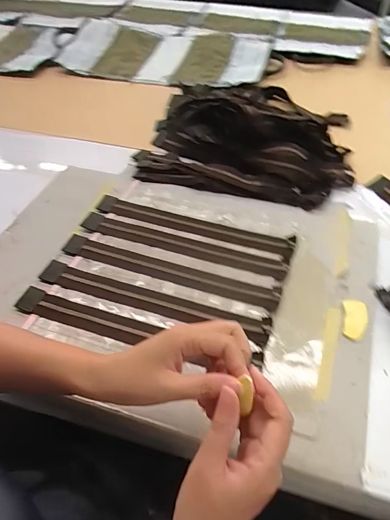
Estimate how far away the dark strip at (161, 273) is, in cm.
49.9
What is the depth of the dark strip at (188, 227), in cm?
55.4
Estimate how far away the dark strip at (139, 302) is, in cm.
46.8
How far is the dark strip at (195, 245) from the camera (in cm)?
53.1
